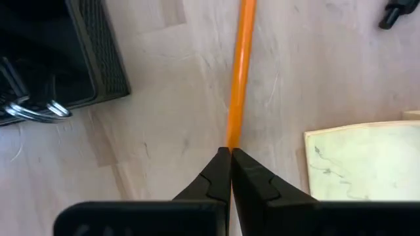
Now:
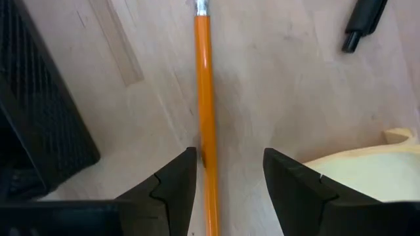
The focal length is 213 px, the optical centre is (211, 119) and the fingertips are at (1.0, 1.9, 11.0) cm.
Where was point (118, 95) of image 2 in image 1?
[157, 34]
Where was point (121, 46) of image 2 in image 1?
out of view
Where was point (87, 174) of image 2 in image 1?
[114, 106]
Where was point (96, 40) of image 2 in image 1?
out of view
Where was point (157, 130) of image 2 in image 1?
[189, 75]
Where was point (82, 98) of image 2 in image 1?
[123, 31]
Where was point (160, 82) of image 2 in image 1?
[200, 28]
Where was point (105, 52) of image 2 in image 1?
out of view
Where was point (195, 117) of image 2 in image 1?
[229, 70]
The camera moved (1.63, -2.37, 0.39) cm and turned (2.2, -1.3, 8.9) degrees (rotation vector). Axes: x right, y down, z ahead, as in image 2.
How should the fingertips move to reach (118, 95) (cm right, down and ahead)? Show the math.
Same point in image 1: (157, 34)
Lens distortion: small
Without the rotation = (157, 34) rotated by (-2.2, 1.3, -8.9) degrees = (151, 53)
Shift in y = 53 - 95 = -42 px
Pixels from centre = 53 - 119 = -66 px
Depth = (focal length · move down - pixels from centre · move ahead) / shift = (213 · (-2.37) - (-66) · 0.39) / (-42) = (-504.81 - (-25.74)) / (-42) = -479.07 / (-42) = 11.4 cm
Right of the camera = (x - centre x) · depth / focal length = (118 - 211) · 11.4 / 213 = -5.0 cm
Down from the camera = (y - centre y) · depth / focal length = (95 - 119) · 11.4 / 213 = -1.3 cm
From the fingertips = (right, down, depth) - fingertips = (-5.0, -1.3, 11.4) - (1.0, 1.9, 11.0) = (-6.0, -3.2, 0.4) cm
Between the fingers? no
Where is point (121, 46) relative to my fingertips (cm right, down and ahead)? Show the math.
Same point in image 1: out of view, so can't triangulate
Depth ≈ 11.1 cm
Right of the camera = (x - centre x) · depth / focal length = (121 - 211) · 11.1 / 213 = -4.7 cm
Down from the camera = (y - centre y) · depth / focal length = (46 - 119) · 11.1 / 213 = -3.8 cm
From the fingertips = (right, down, depth) - fingertips = (-4.7, -3.8, 11.1) - (1.0, 1.9, 11.0) = (-5.7, -5.7, 0.1) cm
Between the fingers? no
